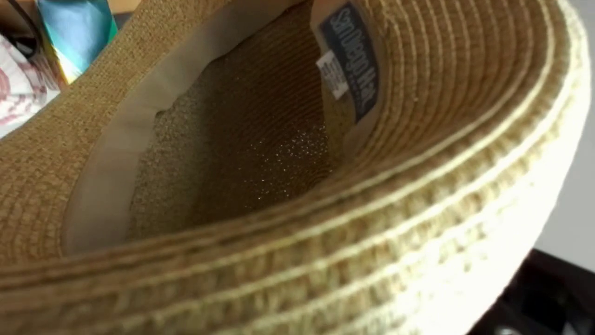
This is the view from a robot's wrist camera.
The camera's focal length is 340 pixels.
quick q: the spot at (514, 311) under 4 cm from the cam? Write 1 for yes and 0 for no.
0

